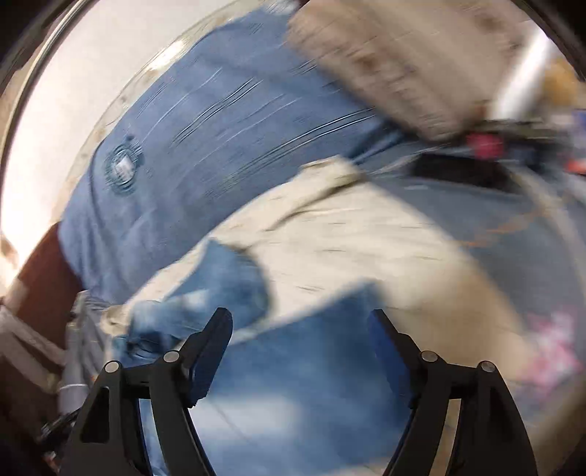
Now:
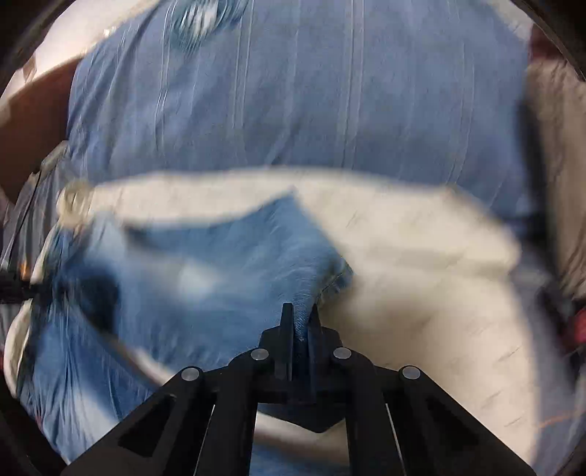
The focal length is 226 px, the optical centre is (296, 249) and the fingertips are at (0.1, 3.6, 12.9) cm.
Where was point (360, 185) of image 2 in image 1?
[252, 206]
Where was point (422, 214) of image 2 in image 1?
[281, 195]
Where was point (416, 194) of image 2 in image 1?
[281, 188]
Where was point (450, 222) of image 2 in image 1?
[304, 188]
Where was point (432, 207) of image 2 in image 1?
[291, 187]
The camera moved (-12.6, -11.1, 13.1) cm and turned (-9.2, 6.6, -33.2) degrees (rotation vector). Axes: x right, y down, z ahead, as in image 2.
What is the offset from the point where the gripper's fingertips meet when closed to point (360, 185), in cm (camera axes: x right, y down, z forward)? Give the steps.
Match in image 1: (252, 206)
Lens distortion: small
With the camera's turn undone = (252, 206) rotated by (9.2, -6.6, 33.2) degrees = (267, 141)
Parallax in x = 267 − 360 = -93 px
Pixels from centre = 267 − 296 = -29 px
Depth = (focal length × move right − pixels from centre × move ahead) / parallax = (226 × (-12.6) − (-29) × 13.1) / (-93) = (-2847.6 − (-379.9)) / (-93) = -2467.7 / (-93) = 26.5 cm
Right of the camera ≈ 7.9 cm
Down from the camera ≈ -8.0 cm
Offset = (right, down, depth) − fingertips = (7.9, -8.0, 26.5) − (0.1, 3.6, 12.9) = (7.8, -11.6, 13.6) cm
Would closing now pinch that exact spot? no
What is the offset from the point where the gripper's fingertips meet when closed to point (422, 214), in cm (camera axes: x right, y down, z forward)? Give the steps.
Match in image 1: (281, 195)
Lens distortion: too large to triangulate
Depth ≈ 21.2 cm
Right of the camera ≈ 13.4 cm
Down from the camera ≈ -3.8 cm
Offset = (right, down, depth) − fingertips = (13.4, -3.8, 21.2) − (0.1, 3.6, 12.9) = (13.3, -7.4, 8.3) cm
Would closing now pinch that exact spot? no
